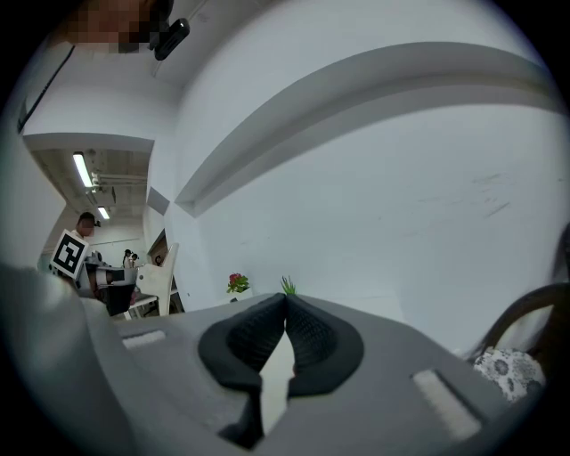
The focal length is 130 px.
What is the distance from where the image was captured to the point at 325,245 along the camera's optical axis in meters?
0.461

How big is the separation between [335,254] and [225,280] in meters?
0.727

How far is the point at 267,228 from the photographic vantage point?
0.591 metres

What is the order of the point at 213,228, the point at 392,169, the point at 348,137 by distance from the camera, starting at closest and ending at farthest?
the point at 392,169, the point at 348,137, the point at 213,228

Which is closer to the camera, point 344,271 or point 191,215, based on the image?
point 344,271

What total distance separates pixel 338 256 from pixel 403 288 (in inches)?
9.71

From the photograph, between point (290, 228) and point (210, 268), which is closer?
point (290, 228)

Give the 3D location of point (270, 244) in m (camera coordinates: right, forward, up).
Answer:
(-0.073, 0.590, -0.081)

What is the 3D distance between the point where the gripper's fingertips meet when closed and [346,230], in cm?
37.7

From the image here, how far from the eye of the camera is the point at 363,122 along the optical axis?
35.3 cm

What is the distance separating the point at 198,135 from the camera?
1.994 feet

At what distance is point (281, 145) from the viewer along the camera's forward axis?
1.716ft

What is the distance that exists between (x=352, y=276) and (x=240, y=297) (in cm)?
50.5

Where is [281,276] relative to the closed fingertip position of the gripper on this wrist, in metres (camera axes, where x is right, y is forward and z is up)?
(-0.014, 0.461, -0.168)

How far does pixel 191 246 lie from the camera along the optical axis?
92.5 cm

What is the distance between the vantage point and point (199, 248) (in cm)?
97.0

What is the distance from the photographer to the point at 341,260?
0.435 meters

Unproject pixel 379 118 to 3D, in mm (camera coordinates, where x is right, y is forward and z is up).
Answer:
(312, 323, 363)

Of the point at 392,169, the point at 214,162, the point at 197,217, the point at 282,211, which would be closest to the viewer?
the point at 392,169

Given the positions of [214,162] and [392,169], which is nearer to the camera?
[392,169]

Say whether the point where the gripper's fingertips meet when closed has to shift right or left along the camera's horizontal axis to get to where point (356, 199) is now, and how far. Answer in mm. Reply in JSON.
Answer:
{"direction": "right", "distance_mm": 230}

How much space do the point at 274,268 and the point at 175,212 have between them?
92.3 centimetres

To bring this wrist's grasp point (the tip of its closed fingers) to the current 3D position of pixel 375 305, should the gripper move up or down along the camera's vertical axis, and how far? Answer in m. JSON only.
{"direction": "down", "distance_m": 0.202}

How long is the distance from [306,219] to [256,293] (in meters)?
0.477

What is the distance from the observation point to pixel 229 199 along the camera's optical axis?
2.377 feet

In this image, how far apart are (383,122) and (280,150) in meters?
0.406

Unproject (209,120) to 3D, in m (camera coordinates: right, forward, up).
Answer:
(-0.403, 0.540, 0.553)
